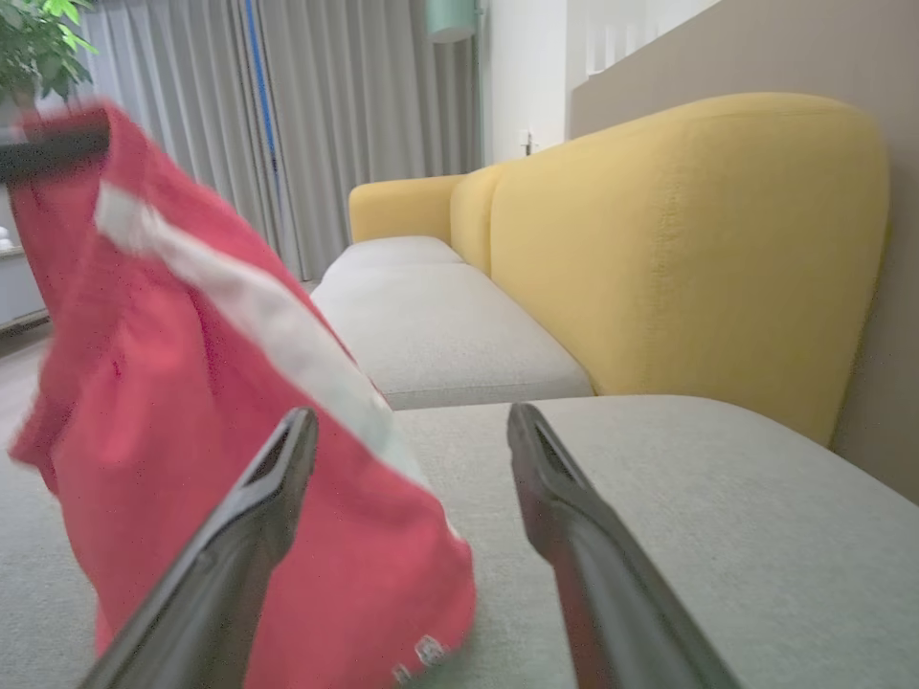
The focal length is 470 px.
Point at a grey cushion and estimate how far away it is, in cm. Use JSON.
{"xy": [445, 341], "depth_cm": 76.0}
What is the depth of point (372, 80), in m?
3.322
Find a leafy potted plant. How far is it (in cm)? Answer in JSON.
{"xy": [7, 36], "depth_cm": 240.3}
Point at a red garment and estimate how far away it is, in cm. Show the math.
Pixel: (194, 347)
Endpoints: (58, 495), (335, 337)
Span in the image = √((335 - 58)² + (495 - 337)²) = 319 px
Actual span ≈ 12.2 cm
Depth = focal length × actual span / span in the image = 470 × 12.2 / 319 = 18.0 cm
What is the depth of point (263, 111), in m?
3.378
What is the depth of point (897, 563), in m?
0.263
